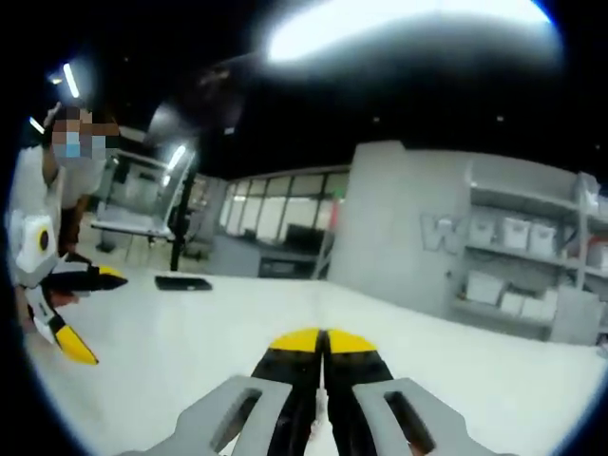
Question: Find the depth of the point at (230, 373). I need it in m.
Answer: Roughly 0.21m.

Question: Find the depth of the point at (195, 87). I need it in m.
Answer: Roughly 0.49m.

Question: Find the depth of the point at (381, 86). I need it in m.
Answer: Roughly 1.66m.

